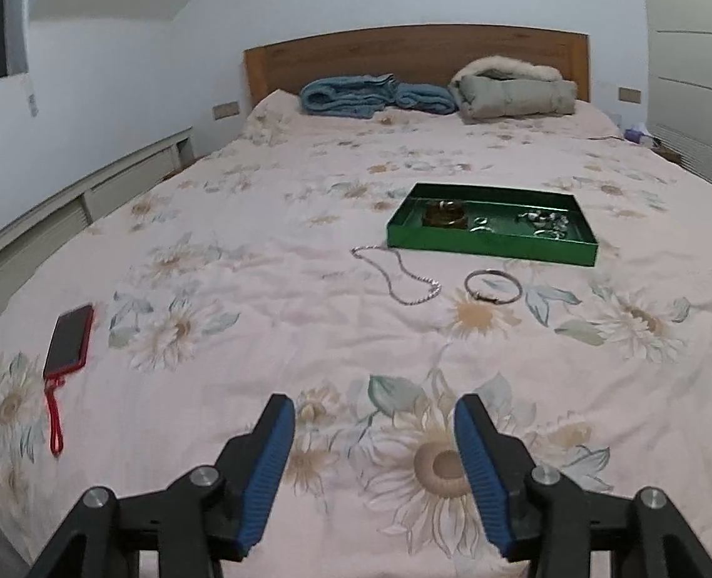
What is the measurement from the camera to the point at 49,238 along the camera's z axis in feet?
3.713

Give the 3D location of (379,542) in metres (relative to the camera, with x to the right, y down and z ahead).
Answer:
(0.014, 0.169, 0.217)

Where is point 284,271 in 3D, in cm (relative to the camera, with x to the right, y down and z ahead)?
(-9.9, -2.4, 52.9)

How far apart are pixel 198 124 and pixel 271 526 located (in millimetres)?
2363

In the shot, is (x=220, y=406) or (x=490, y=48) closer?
(x=220, y=406)

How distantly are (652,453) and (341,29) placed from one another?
2.138 meters

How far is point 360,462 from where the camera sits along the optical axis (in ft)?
0.890

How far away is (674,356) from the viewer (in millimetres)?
290

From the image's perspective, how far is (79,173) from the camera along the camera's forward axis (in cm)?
125.0

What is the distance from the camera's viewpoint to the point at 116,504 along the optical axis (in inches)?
2.49

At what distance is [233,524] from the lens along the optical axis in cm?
6.4

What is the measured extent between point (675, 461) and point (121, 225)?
1.043m

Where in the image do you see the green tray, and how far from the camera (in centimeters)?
(490, 246), 49.6 centimeters

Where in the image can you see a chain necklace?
(396, 274)

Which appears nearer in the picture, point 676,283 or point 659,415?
point 659,415

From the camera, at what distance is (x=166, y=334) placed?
44.5 centimetres

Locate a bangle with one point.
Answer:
[493, 287]

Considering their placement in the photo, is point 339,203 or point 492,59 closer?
point 339,203

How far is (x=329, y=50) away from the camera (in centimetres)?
173.3

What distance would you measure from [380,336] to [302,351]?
0.081 meters
